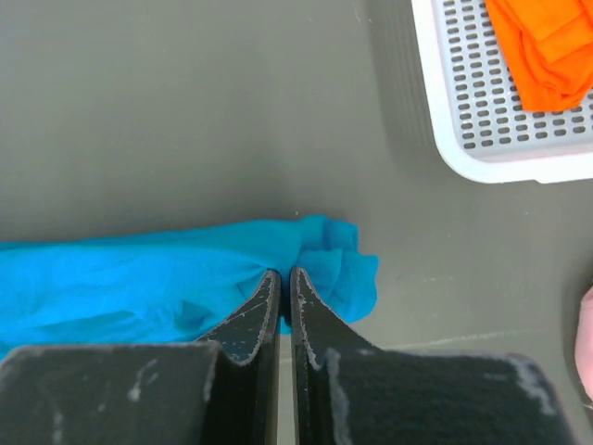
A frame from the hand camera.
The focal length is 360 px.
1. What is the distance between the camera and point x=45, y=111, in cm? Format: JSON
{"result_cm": 42.5}
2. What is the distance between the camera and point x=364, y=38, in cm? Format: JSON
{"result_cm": 36.9}
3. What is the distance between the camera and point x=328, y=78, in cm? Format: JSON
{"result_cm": 37.3}
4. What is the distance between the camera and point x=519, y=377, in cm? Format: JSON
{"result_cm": 3.2}
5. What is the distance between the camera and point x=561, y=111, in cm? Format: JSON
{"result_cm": 33.3}
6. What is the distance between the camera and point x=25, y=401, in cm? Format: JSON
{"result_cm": 3.0}
